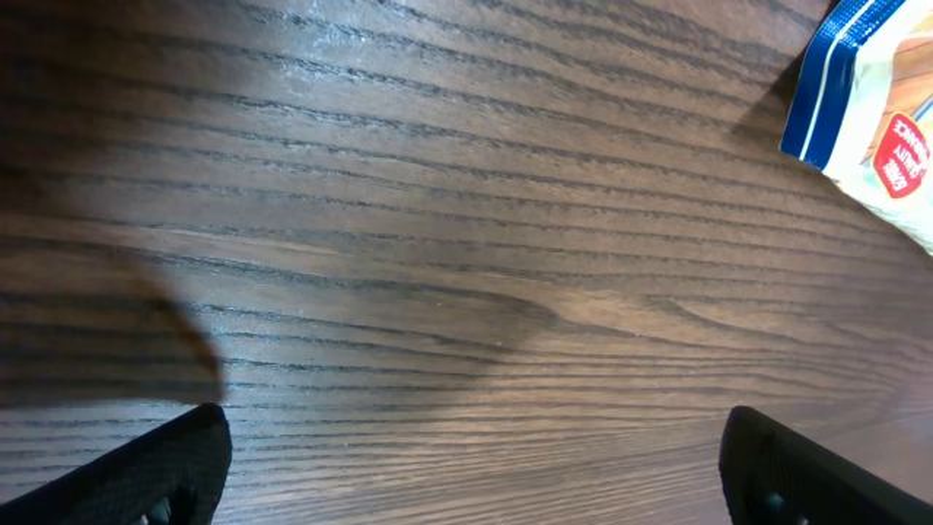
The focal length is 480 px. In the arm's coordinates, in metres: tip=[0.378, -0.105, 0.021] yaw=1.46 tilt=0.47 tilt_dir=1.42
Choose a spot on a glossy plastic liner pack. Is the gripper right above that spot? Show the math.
Glossy plastic liner pack: at (876, 50)
Where the gripper would land: (413, 352)
Offset right in the picture ~ 0.135 m
Offset up in the picture ~ 0.068 m
Picture right, in the arm's axes = (cos(yaw), sin(yaw)) = (cos(1.46), sin(1.46)) = (0.111, 0.994)
Picture up, in the arm's axes = (-sin(yaw), cos(yaw)) = (-0.994, 0.111)
Move = offset right * picture right + offset up * picture up = 0.135 * (0.111, 0.994) + 0.068 * (-0.994, 0.111) = (-0.053, 0.142) m
New position = tip + move = (0.378, -0.105) + (-0.053, 0.142) = (0.325, 0.037) m
Distance to move = sqrt((-0.053)**2 + 0.142**2) = 0.152 m
Lined up (within 0.02 m)? 0.152 >= 0.02, so no
